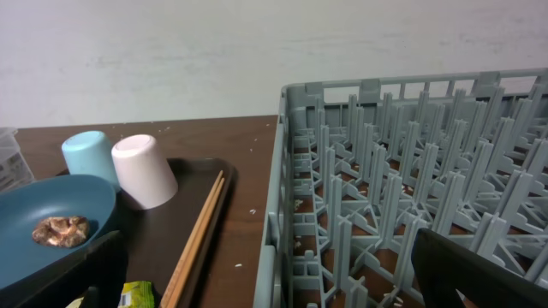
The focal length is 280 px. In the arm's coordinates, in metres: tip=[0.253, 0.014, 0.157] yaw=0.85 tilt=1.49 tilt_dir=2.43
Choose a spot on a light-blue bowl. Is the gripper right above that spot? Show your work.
Light-blue bowl: at (67, 195)
Spot straight below the gripper: below the picture
Offset right in the picture ≈ -0.291 m
Offset up in the picture ≈ 0.227 m
Picture right, in the arm's axes = (cos(yaw), sin(yaw)) = (cos(0.85), sin(0.85)) = (0.660, 0.751)
Picture up, in the arm's axes = (-sin(yaw), cos(yaw)) = (-0.751, 0.660)
Move = offset right · picture right + offset up · picture up = -0.291 · (0.660, 0.751) + 0.227 · (-0.751, 0.660) = (-0.363, -0.069) m
Target = tip + move = (0.253, 0.014) + (-0.363, -0.069) = (-0.110, -0.055) m
Distance to move = √((-0.363)² + (-0.069)²) = 0.369 m
Lined up (within 0.02 m)? 0.369 ≥ 0.02, so no
